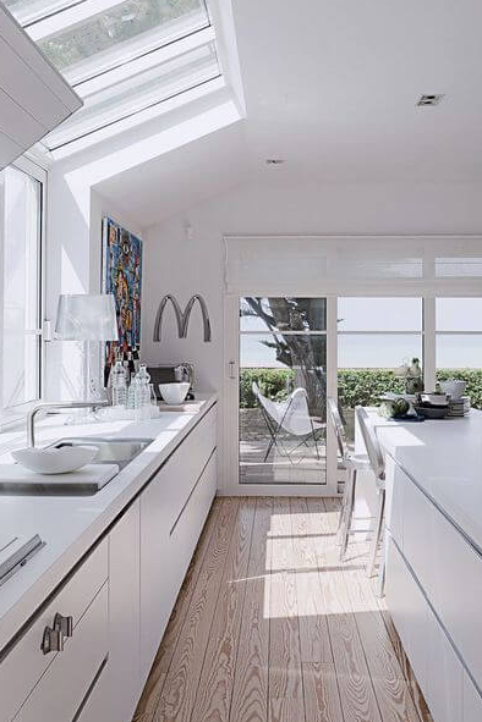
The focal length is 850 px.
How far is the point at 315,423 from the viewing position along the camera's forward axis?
6959mm

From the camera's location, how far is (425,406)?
14.7 feet

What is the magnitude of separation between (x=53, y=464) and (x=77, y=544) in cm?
75

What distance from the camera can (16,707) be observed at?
141 centimetres

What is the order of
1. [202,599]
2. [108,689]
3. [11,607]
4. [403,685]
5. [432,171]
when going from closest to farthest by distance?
[11,607]
[108,689]
[403,685]
[202,599]
[432,171]

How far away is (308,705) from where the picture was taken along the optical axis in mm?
2976

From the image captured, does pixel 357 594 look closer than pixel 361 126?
Yes

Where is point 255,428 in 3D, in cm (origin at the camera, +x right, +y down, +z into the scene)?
(12, 55, 694)

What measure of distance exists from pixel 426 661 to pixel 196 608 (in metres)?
1.51

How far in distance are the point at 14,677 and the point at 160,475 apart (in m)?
1.95

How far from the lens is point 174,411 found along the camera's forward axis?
5198 mm

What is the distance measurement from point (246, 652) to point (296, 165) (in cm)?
388

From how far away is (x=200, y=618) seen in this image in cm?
387

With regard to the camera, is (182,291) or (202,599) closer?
(202,599)

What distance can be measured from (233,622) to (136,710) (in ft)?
3.31

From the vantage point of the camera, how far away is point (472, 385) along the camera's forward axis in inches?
273

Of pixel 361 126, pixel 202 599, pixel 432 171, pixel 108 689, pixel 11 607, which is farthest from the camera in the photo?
pixel 432 171

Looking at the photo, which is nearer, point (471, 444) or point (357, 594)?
point (471, 444)

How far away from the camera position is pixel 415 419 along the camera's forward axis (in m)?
4.39

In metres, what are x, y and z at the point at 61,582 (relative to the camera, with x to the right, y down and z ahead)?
(-0.37, 0.45, 1.74)

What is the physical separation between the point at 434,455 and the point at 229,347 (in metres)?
3.84

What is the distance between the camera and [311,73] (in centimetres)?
425

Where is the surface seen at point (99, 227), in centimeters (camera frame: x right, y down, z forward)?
(-86, -81, 522)
